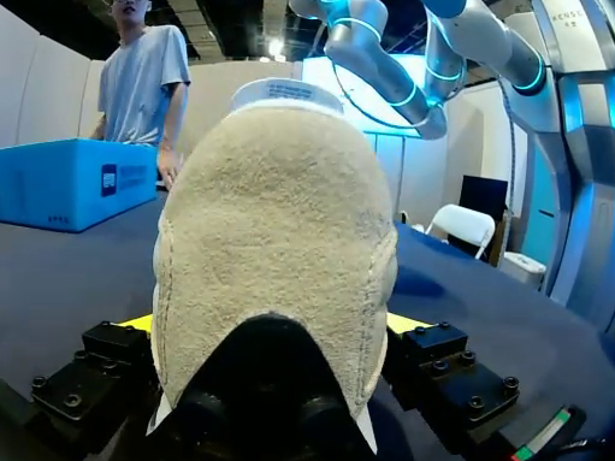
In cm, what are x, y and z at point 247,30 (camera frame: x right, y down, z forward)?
(-98.3, -362.5, 348.0)

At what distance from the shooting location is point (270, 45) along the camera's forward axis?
3.748 m

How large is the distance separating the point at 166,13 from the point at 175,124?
13.214ft

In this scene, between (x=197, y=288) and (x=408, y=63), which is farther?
(x=408, y=63)

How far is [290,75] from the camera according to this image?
206.4 centimetres

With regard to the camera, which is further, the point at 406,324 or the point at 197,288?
the point at 406,324

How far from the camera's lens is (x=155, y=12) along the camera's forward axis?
2461 millimetres

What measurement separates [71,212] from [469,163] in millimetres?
3110

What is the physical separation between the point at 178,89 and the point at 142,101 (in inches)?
6.23

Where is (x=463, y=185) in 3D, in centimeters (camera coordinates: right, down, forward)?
(167.4, -43.5, 230.3)

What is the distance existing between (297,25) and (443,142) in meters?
3.368

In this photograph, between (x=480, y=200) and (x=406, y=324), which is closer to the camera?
(x=406, y=324)

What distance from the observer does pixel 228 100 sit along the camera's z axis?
2.054m

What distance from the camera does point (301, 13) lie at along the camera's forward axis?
412 millimetres

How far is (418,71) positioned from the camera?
146.3 cm

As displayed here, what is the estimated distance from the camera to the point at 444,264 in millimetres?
339

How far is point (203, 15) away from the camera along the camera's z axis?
8.722 ft

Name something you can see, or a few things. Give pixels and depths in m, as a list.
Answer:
- teal shoebox [70, 178]: 0.236 m
